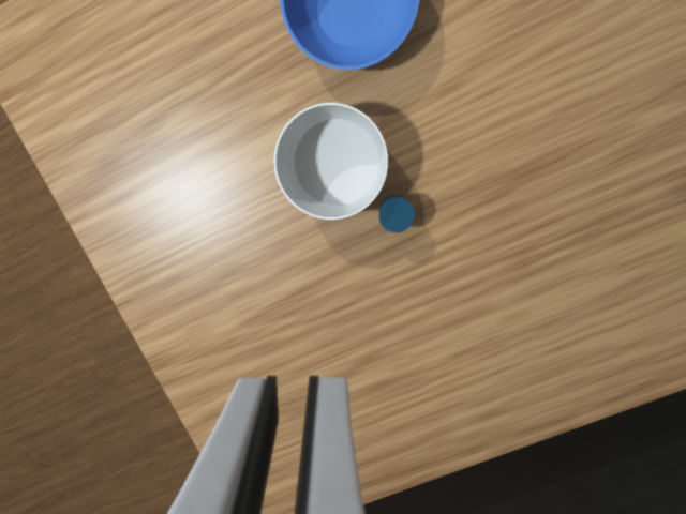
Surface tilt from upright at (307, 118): 6°
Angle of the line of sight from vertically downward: 12°
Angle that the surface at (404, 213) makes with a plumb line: 90°
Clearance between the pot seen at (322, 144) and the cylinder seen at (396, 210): 1 centimetre
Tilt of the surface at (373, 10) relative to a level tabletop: 1°
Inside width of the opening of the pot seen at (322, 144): 10 centimetres
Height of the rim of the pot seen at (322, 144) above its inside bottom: 6 centimetres
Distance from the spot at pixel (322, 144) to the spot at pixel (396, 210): 10 centimetres
